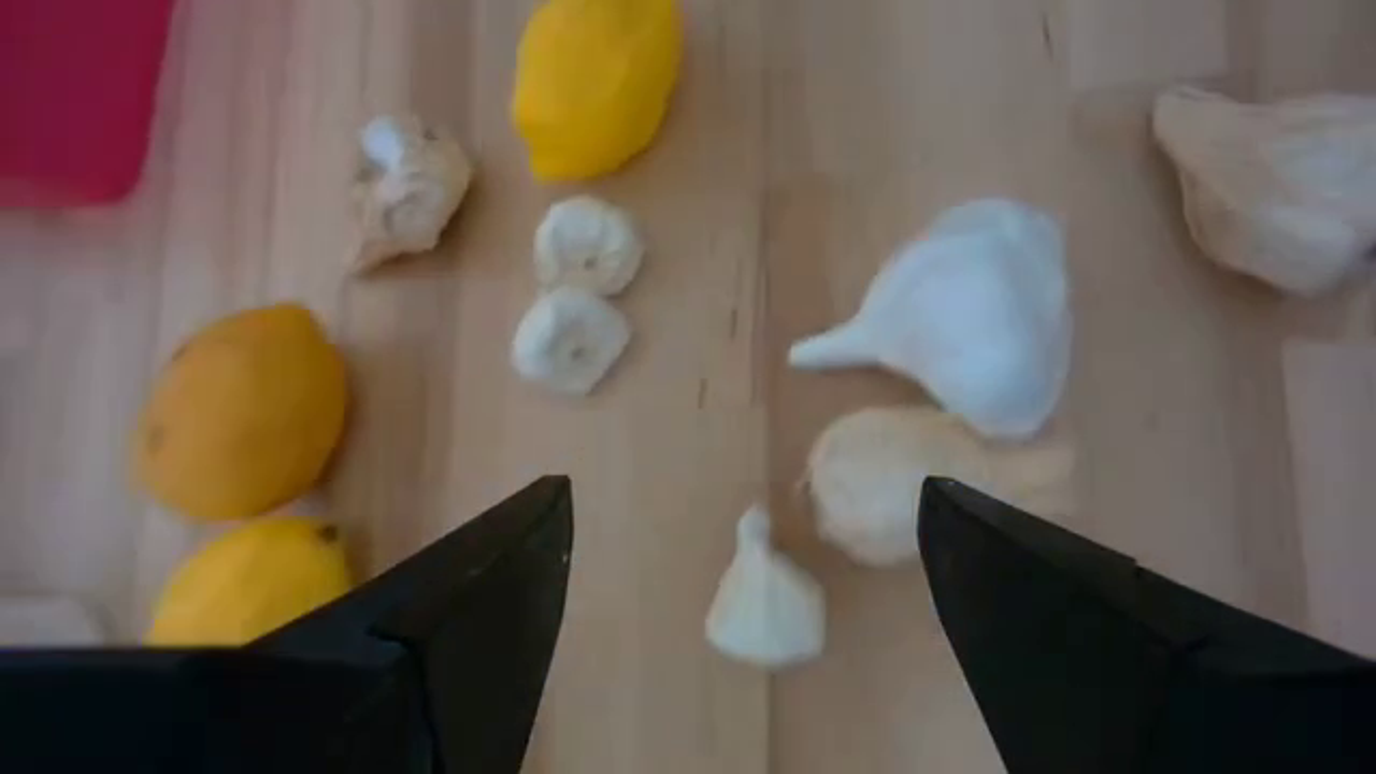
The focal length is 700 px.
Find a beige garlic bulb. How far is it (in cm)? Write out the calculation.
Location: (1273, 160)
Endpoints: (1265, 106), (1265, 280)
Apparent size = 280 - 106 = 174 px
Actual size ≈ 4.2 cm
Distance from the camera = focal length × actual size / apparent size = 700 × 4.2 / 174 = 16.9 cm
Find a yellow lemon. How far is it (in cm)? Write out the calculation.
Location: (598, 54)
Endpoints: (514, 90), (671, 90)
Apparent size = 671 - 514 = 157 px
Actual size ≈ 4.9 cm
Distance from the camera = focal length × actual size / apparent size = 700 × 4.9 / 157 = 21.8 cm
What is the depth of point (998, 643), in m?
0.085
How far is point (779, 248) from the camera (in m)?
0.224
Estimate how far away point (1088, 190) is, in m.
0.201
